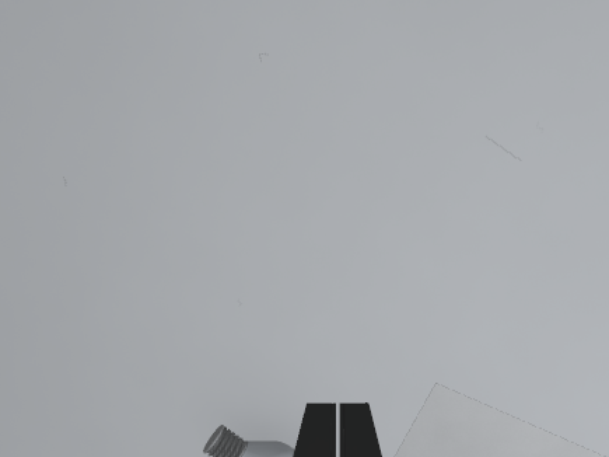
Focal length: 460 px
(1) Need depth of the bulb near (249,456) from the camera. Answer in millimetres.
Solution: 196 mm
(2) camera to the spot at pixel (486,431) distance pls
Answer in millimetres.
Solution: 210 mm
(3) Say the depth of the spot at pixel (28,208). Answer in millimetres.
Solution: 206 mm
